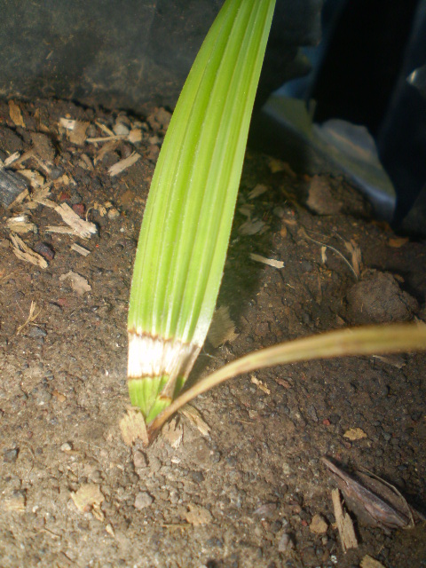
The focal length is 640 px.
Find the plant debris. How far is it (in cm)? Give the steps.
Position in the image: (374, 500)
Opposite edges: (322, 460), (413, 525)
Size in pixels = sqrt((413 - 322)**2 + (525 - 460)**2) = 112 px
Actual size ~ 4.0 cm
Depth = focal length * actual size / size in pixels = 640 * 4.0 / 112 = 22.9 cm
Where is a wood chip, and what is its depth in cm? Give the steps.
Position in the image: (343, 524)
Opposite edges: (334, 489), (351, 548)
Size in pixels = sqrt((351 - 334)**2 + (548 - 489)**2) = 61 px
Actual size ~ 2.2 cm
Depth = focal length * actual size / size in pixels = 640 * 2.2 / 61 = 23.1 cm
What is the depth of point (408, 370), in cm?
27.4
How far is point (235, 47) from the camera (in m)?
0.237
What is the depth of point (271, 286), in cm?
28.9
